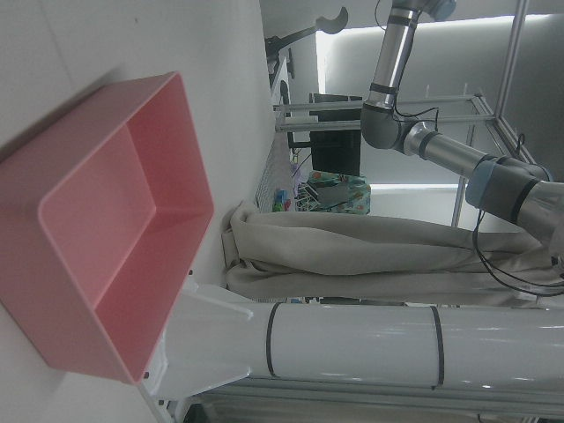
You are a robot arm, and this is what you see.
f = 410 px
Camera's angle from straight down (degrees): 80°
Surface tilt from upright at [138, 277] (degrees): 2°
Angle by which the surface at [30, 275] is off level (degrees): 86°
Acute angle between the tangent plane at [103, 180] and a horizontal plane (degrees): 1°
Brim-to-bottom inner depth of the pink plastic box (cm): 9.8 cm
